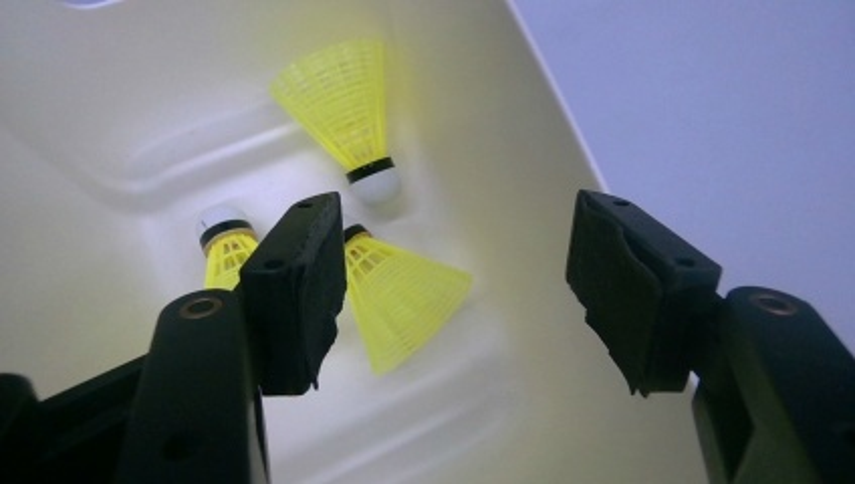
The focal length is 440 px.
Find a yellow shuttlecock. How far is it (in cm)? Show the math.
Location: (408, 291)
Edge pixels: (367, 350), (410, 253)
Size in the image = √((410 − 367)² + (350 − 253)²) = 106 px
Physical size ≈ 5.6 cm
Depth = focal length × physical size ÷ size in the image = 440 × 5.6 ÷ 106 = 23.2 cm
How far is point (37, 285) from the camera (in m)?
0.23
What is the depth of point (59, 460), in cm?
6.0
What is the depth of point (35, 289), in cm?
22.8
